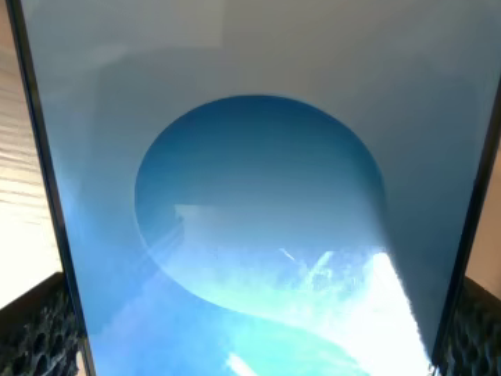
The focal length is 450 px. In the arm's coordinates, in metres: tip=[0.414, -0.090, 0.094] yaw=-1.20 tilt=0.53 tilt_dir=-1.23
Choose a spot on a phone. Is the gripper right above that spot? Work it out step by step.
Phone: pixel (269, 36)
Where the gripper would land: (261, 299)
Offset right in the image ~ -0.001 m
Offset up in the image ~ 0.056 m
Image right, in the arm's axes = (cos(yaw), sin(yaw)) = (cos(-1.20), sin(-1.20)) = (0.362, -0.932)
Image up, in the arm's axes = (-sin(yaw), cos(yaw)) = (0.932, 0.362)
Move = offset right * image right + offset up * image up = -0.001 * (0.362, -0.932) + 0.056 * (0.932, 0.362) = (0.052, 0.021) m
New position = tip + move = (0.414, -0.090) + (0.052, 0.021) = (0.466, -0.069) m
Length of the move = sqrt(0.052**2 + 0.021**2) = 0.056 m
Lined up (within 0.02 m)? 0.056 >= 0.02, so no
